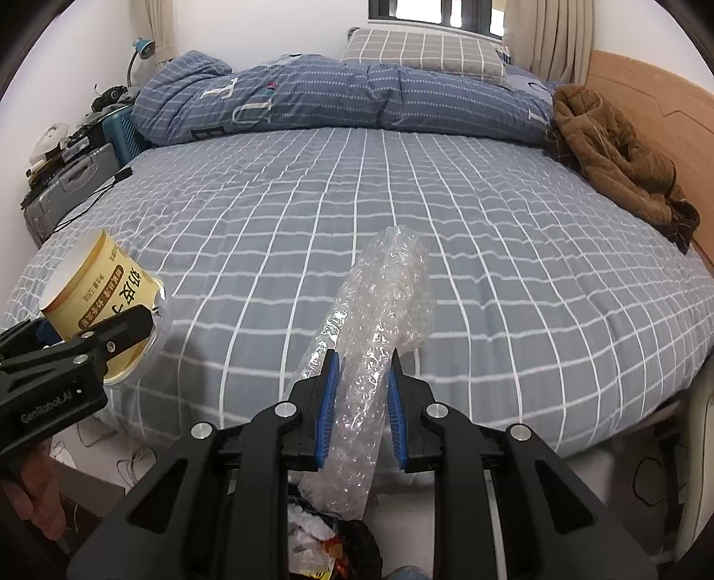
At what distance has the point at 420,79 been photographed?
2.096ft

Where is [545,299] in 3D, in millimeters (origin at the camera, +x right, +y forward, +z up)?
(198, 254, -9)

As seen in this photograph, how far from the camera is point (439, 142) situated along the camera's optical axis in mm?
674

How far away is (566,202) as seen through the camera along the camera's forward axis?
16.70 inches

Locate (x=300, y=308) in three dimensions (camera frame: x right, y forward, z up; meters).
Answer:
(-0.054, 0.233, -0.015)

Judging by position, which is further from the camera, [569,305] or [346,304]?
[569,305]

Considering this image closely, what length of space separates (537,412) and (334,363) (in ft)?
0.619

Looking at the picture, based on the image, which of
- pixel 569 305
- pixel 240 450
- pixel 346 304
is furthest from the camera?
pixel 569 305

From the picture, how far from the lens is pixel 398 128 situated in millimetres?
739

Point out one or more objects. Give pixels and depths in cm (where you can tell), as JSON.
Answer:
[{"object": "wooden headboard", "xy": [647, 89]}, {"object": "brown jacket", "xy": [616, 156]}, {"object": "bin", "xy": [335, 549]}, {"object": "bed", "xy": [446, 223], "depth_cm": 34.3}]

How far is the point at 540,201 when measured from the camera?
0.415 metres

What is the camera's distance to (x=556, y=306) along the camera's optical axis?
0.809 feet

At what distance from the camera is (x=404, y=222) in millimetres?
336

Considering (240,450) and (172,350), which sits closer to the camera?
(240,450)

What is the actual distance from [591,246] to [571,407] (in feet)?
0.949

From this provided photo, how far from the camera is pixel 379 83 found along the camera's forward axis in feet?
2.098

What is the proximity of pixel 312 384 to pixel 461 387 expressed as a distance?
14.3cm

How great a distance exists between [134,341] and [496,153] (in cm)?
84.8
